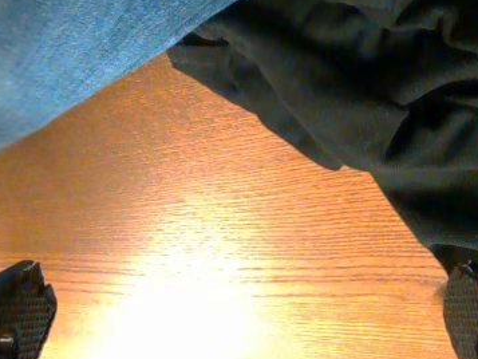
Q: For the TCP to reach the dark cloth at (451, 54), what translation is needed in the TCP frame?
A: right 2.8 in, up 1.2 in, forward 3.1 in
